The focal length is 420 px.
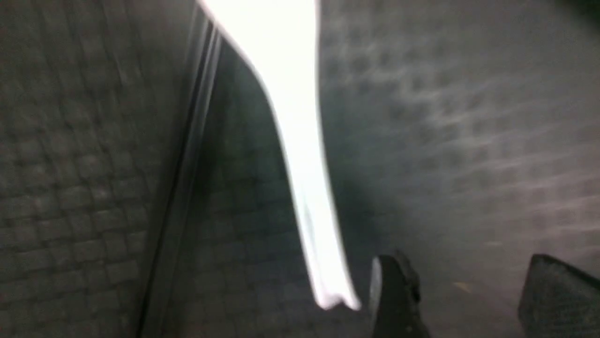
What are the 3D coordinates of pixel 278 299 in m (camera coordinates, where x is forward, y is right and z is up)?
(0.174, -0.012, -0.050)

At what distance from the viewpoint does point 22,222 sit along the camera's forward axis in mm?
162

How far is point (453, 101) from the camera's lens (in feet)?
0.54

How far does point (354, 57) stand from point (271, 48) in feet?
0.10

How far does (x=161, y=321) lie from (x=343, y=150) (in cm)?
10.0

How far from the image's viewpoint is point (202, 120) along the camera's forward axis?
16.0 cm

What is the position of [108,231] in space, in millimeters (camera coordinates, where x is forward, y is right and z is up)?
(164, -77, -21)

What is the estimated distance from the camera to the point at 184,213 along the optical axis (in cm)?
16.5

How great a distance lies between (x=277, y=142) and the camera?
6.43 inches

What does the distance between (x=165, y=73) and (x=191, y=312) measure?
9.4cm

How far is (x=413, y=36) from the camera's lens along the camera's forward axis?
0.16 meters

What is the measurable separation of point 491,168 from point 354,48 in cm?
7.3

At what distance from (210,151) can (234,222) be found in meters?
0.03

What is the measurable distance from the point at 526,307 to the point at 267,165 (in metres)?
0.10

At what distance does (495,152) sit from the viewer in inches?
6.70

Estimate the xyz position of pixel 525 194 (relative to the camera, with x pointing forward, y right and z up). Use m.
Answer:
(0.174, 0.088, -0.007)

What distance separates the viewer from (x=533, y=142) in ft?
0.56

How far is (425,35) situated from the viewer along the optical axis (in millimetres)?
161
